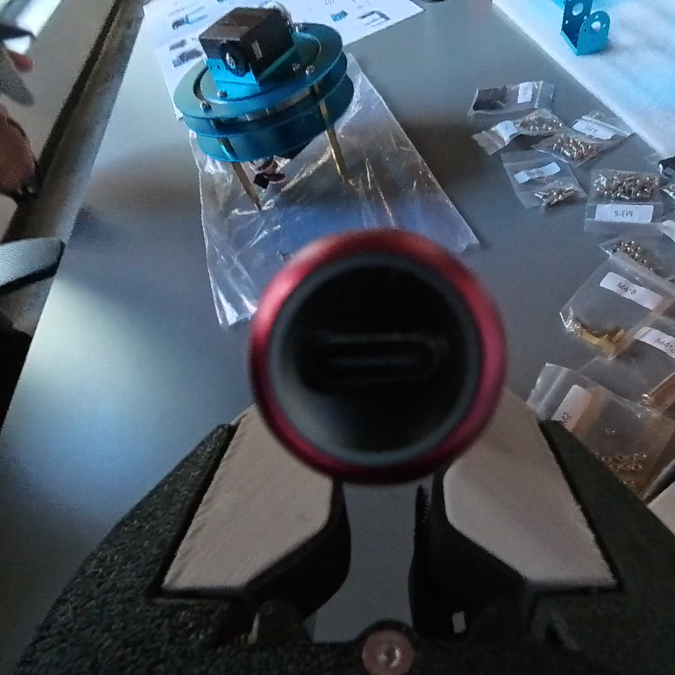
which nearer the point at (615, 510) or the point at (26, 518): the point at (615, 510)
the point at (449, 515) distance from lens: 0.069 m
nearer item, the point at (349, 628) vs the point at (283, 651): the point at (283, 651)
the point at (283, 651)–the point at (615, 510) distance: 0.057 m
